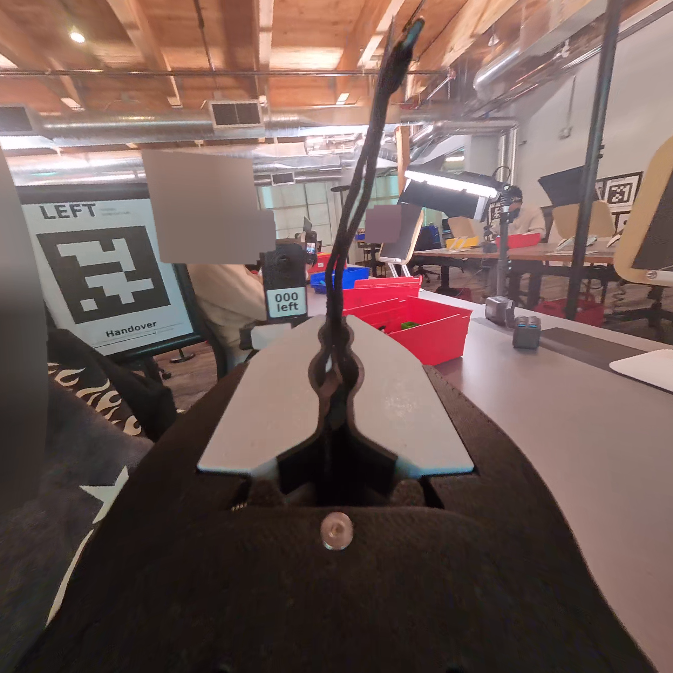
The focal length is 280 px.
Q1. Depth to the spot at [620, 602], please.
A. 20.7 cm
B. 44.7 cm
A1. A

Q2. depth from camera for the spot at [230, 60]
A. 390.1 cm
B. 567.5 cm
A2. A

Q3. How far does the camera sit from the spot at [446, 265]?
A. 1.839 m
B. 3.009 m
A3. B

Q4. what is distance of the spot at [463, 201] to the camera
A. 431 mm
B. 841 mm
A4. B

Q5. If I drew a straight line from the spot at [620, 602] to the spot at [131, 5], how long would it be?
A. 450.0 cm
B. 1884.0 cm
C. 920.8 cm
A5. A

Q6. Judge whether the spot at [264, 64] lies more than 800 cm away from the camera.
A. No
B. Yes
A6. A

